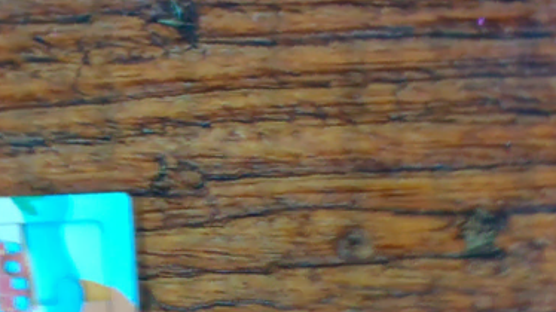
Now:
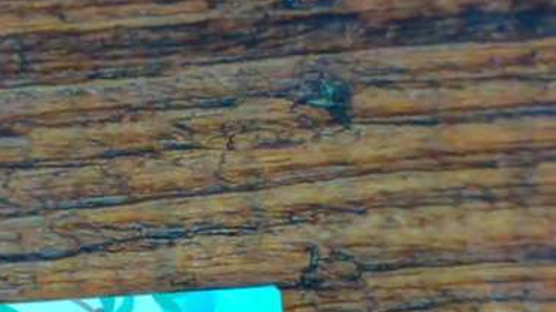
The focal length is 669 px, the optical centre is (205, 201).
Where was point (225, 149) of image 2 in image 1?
[80, 63]
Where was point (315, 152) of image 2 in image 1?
[164, 68]
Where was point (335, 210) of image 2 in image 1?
[182, 123]
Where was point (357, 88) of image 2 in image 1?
[204, 9]
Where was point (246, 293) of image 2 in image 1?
[98, 198]
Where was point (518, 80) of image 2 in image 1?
[352, 6]
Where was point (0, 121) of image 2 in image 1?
out of view
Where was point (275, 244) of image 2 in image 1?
[127, 154]
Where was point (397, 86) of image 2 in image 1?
[241, 9]
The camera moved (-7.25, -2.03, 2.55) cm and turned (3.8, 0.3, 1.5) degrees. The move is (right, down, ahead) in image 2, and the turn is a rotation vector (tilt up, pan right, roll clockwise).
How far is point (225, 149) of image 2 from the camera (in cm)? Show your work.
Same point in image 1: (80, 63)
Lens distortion: small
Without the rotation = (80, 63) rotated by (-3.8, -0.3, -1.5) degrees = (75, 112)
Shift in x = 75 - 225 = -150 px
Pixels from centre = 75 - 205 = -130 px
Depth = (focal length * move right - pixels from centre * move ahead) / shift = (669 * (-7.25) - (-130) * 2.55) / (-150) = (-4850.25 - (-331.5)) / (-150) = -4518.75 / (-150) = 30.1 cm
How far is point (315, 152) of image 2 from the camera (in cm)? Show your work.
Same point in image 1: (164, 68)
Lens distortion: small
Without the rotation = (164, 68) rotated by (-3.8, -0.3, -1.5) degrees = (158, 115)
Shift in x = 158 - 315 = -157 px
Pixels from centre = 158 - 205 = -47 px
Depth = (focal length * move right - pixels from centre * move ahead) / shift = (669 * (-7.25) - (-47) * 2.55) / (-157) = (-4850.25 - (-119.85)) / (-157) = -4730.4 / (-157) = 30.1 cm
